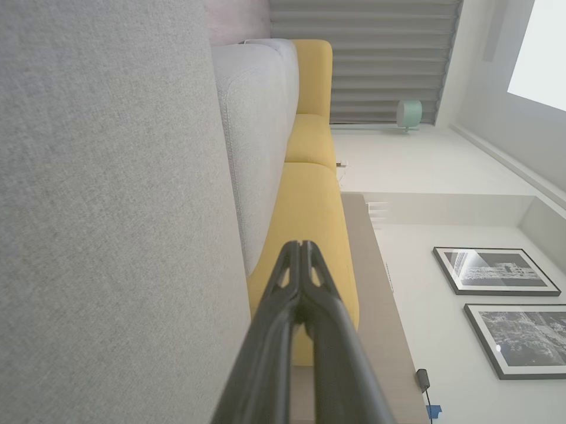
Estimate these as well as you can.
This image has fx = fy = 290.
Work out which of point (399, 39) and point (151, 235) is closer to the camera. Point (151, 235)
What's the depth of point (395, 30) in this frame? Roughly 3.13 m
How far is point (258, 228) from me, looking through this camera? Roughly 0.84 m
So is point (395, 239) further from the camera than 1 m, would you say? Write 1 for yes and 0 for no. 1
